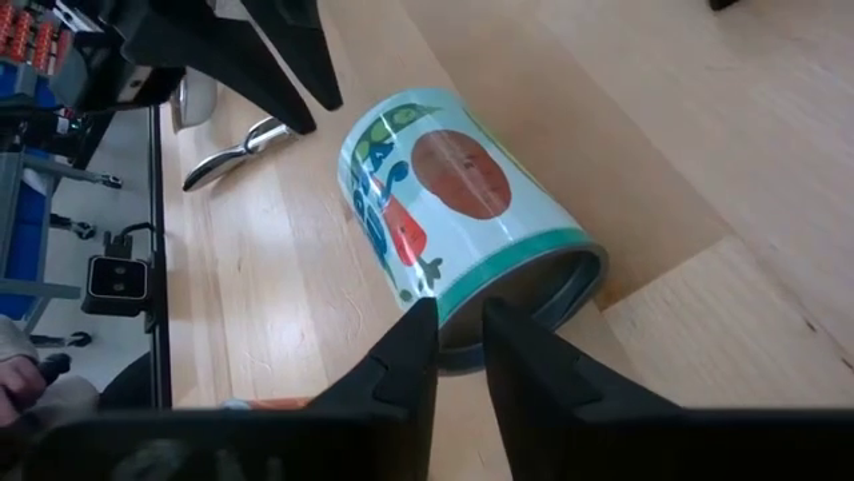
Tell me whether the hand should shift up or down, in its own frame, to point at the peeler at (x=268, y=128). Up.
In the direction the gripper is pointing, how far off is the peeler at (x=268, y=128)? 0.220 m.
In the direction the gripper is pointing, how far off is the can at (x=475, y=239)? 0.011 m.
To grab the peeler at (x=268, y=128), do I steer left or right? Left.
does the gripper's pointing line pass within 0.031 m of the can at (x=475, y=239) Yes.
